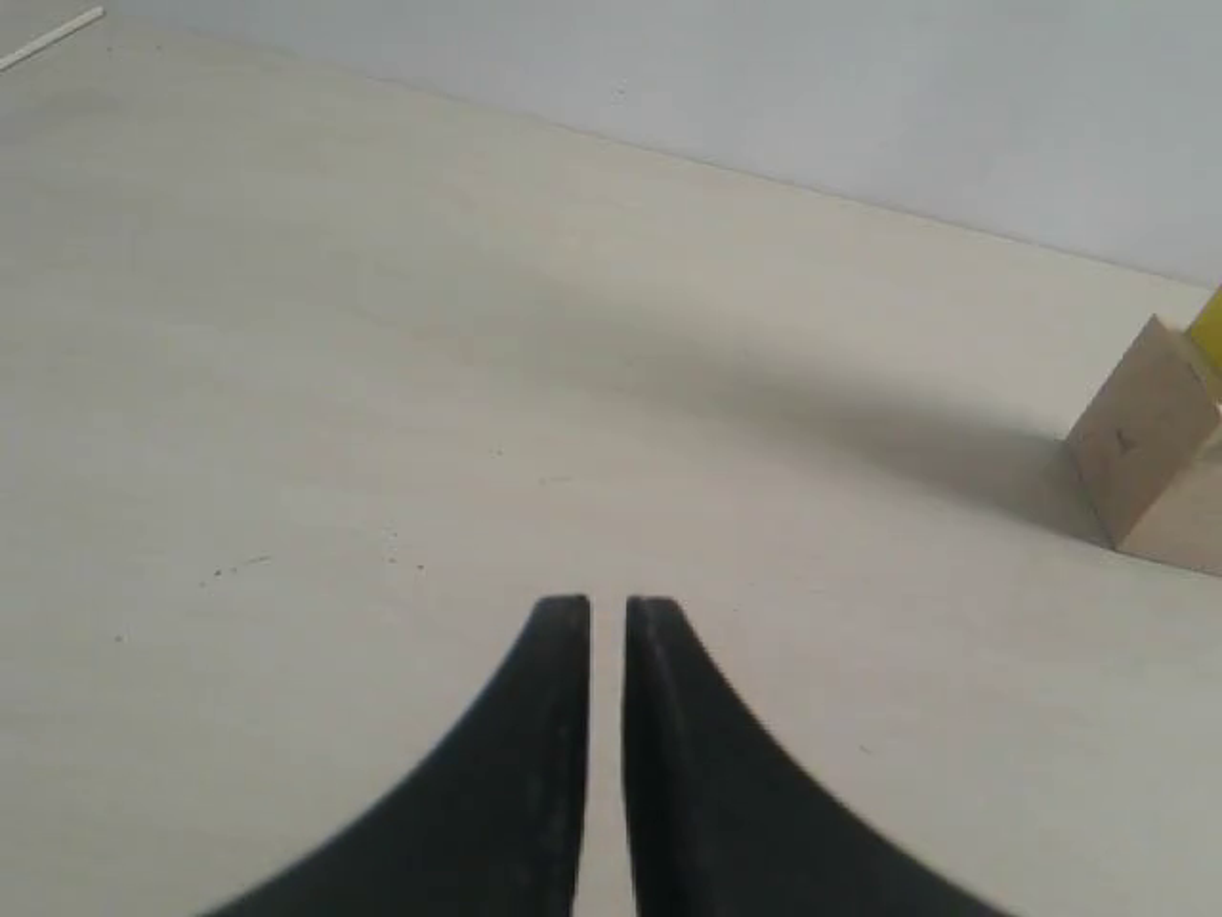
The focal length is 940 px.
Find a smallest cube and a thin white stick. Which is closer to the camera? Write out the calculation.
Smallest cube: at (1148, 438), depth: about 41.1 cm
Thin white stick: at (44, 39), depth: about 57.8 cm
Depths: 41.1 < 57.8
Answer: smallest cube
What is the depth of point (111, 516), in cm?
31.5
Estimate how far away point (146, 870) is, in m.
0.236
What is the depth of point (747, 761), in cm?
8.0
